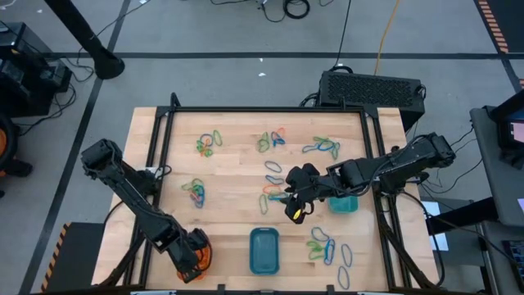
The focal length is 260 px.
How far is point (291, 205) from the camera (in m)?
0.703
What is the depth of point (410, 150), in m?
0.628
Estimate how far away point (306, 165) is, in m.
0.792
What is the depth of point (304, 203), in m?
0.746
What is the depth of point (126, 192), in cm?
64.8
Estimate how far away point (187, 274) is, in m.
0.746
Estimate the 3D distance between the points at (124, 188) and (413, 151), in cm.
71.0
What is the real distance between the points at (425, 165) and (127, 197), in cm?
79.5
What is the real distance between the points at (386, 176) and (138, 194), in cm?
77.4
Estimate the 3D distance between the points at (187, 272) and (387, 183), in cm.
70.1
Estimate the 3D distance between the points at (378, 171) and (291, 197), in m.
0.245
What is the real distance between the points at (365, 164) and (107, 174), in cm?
62.5
